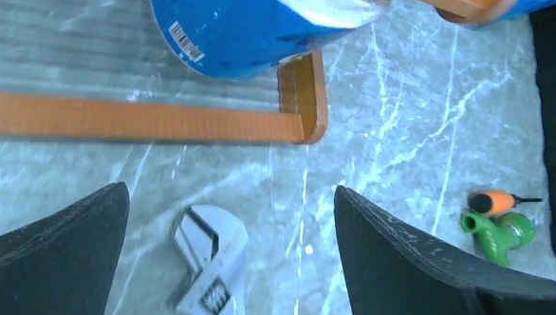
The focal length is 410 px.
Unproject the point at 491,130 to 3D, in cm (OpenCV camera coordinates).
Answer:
(26.3, -3.4, 52.4)

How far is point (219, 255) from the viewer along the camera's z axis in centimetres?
25.7

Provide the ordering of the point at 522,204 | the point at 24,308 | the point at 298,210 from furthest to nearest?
1. the point at 522,204
2. the point at 298,210
3. the point at 24,308

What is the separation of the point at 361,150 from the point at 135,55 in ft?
0.701

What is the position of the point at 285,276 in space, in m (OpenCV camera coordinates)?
(0.005, 0.087, 0.305)

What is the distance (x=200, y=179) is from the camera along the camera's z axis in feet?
0.894

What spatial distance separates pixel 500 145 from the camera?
20.98 inches

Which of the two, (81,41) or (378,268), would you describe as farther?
(81,41)

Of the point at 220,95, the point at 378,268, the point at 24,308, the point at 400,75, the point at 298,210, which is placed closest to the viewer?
the point at 24,308

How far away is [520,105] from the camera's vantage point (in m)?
0.582

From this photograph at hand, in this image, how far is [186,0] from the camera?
0.212m

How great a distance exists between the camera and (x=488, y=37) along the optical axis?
1.816 feet

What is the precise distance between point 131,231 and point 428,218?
0.299 m

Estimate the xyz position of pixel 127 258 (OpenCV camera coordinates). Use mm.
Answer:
(-89, 60, 237)

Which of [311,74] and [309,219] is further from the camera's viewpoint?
[309,219]

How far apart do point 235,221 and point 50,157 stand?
11.8 cm

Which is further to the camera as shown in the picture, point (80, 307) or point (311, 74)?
point (311, 74)

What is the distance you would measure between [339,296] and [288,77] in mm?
178

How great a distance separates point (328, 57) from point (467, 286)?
31.6cm

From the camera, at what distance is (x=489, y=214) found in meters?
0.457

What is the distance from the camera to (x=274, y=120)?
0.286 meters

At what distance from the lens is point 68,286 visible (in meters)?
0.099

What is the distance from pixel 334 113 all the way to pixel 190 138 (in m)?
0.153
